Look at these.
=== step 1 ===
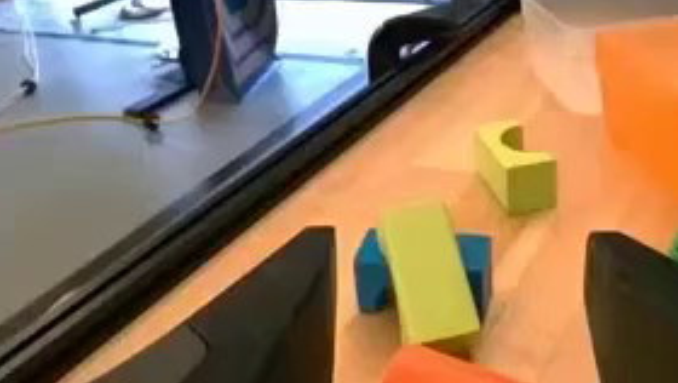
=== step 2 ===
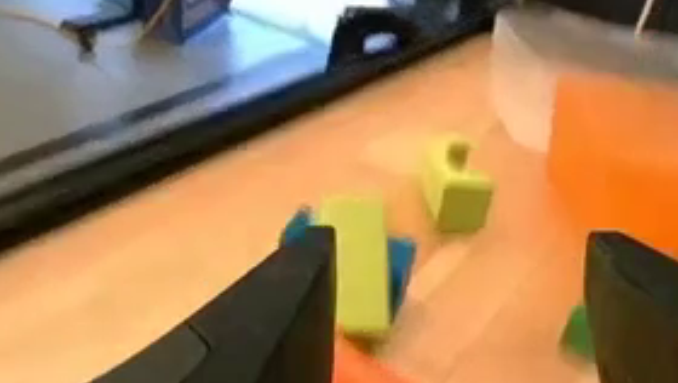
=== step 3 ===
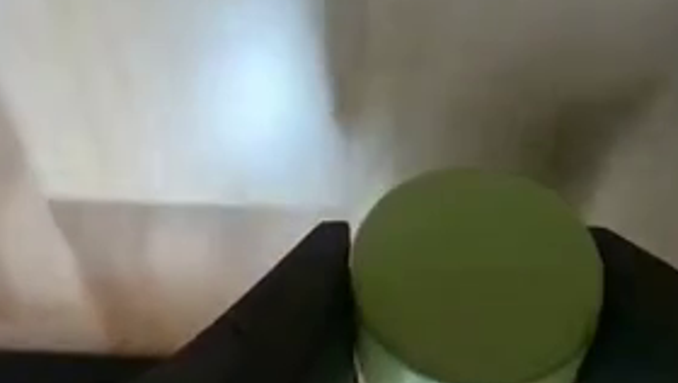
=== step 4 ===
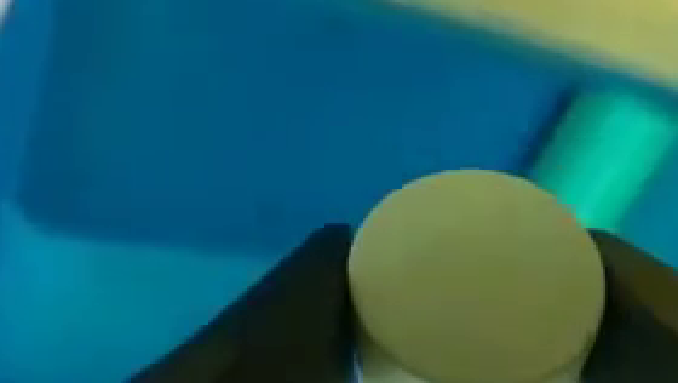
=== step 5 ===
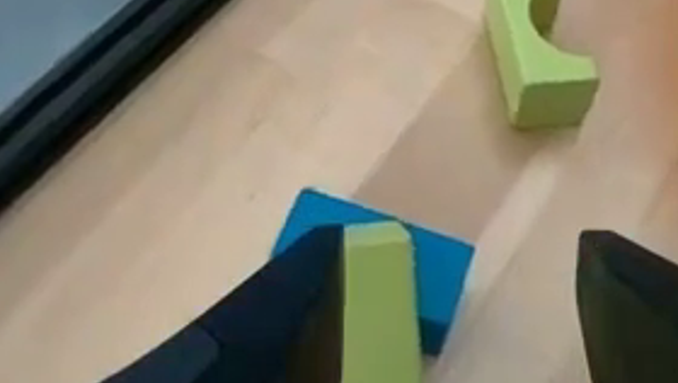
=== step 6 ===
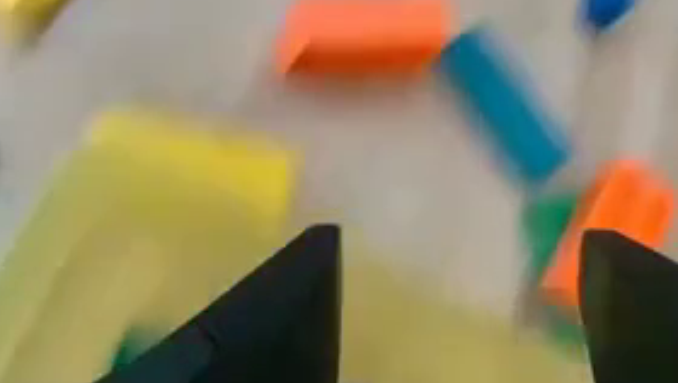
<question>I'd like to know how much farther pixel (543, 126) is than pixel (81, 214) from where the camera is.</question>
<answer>4.9 cm</answer>
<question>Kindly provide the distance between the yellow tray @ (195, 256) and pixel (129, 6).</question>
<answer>10.5 cm</answer>
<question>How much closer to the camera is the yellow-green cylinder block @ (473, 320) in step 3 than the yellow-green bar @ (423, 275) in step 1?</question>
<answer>24.3 cm</answer>
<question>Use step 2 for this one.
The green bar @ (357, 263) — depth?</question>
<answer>33.2 cm</answer>
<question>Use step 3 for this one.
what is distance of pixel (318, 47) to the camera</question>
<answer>9.7 cm</answer>
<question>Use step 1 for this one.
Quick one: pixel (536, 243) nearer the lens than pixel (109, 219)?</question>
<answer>Yes</answer>
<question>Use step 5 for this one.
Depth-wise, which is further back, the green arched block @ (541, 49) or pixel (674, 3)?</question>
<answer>Pixel (674, 3)</answer>
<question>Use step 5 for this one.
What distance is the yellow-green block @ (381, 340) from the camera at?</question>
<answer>22.1 cm</answer>
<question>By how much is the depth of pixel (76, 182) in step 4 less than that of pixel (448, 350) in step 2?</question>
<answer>14.7 cm</answer>
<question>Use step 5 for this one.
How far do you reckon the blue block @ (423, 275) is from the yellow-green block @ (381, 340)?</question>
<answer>3.1 cm</answer>
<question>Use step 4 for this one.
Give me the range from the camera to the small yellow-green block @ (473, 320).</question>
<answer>8.7 cm</answer>
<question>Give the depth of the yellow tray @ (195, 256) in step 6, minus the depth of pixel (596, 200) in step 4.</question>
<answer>7.9 cm</answer>
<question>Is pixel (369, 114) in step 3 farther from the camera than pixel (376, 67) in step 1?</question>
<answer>No</answer>
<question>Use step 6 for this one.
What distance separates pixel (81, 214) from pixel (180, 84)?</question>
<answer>6.4 cm</answer>
